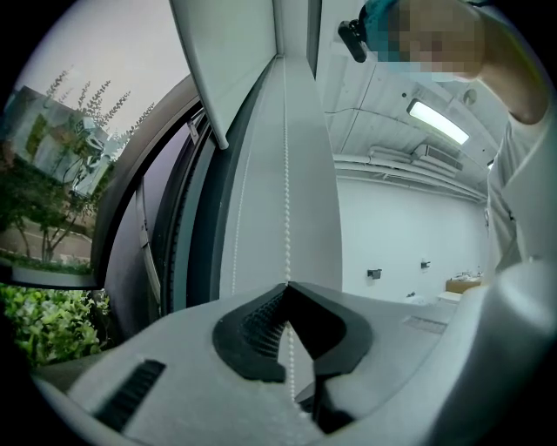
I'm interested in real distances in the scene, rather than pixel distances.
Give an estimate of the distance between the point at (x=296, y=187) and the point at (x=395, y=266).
The distance separating the point at (x=296, y=187) and the point at (x=395, y=266) is roughly 215.6 centimetres.
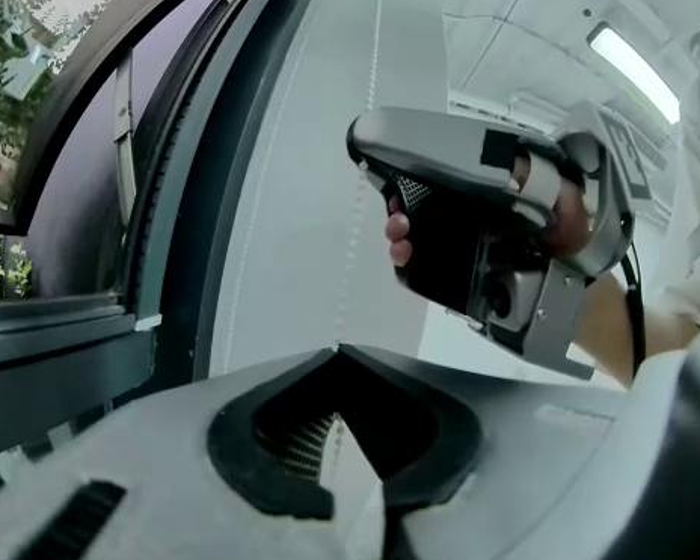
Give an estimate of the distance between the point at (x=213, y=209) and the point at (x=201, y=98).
The distance separating the point at (x=213, y=209) and the point at (x=201, y=98) is roughly 11.3 centimetres.
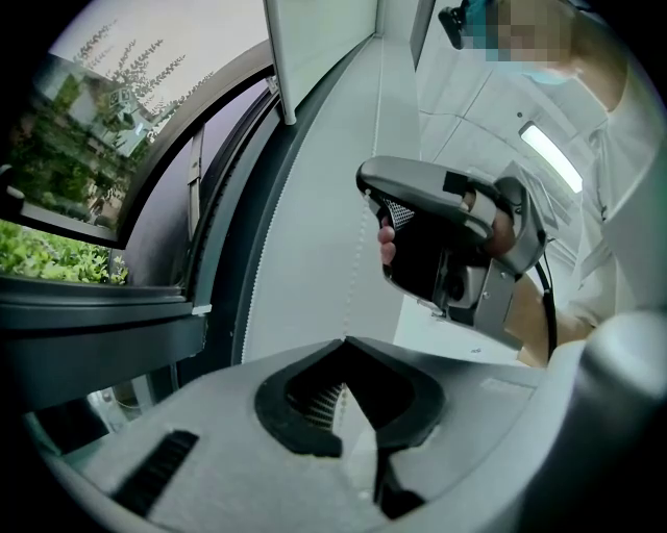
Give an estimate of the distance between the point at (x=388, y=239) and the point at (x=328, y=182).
The distance separating the point at (x=388, y=239) and the point at (x=328, y=182) is roughly 17.6 centimetres.
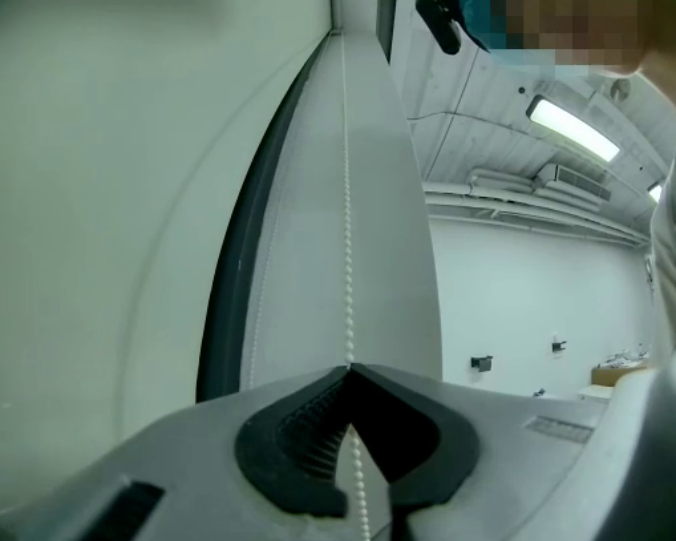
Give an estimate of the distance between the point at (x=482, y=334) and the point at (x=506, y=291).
The distance separating the point at (x=482, y=334) and the point at (x=506, y=291) is roughly 51.8 centimetres.
